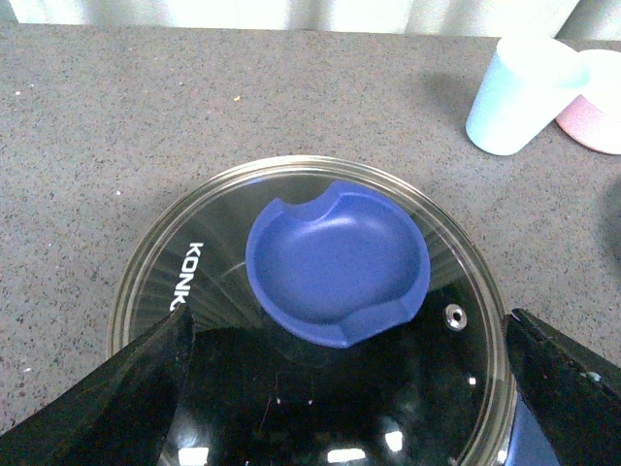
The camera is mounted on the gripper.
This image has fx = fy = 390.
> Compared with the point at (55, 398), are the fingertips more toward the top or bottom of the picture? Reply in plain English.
The fingertips are nearer the top of the picture than the point at (55, 398).
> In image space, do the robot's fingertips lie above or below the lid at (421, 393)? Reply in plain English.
The robot's fingertips appear above the lid at (421, 393) in the camera image.
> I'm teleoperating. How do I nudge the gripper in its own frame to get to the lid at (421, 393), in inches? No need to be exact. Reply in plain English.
To bring the fingertips to the lid at (421, 393), the gripper must move 1in to the right, 2in down and 1in forward.
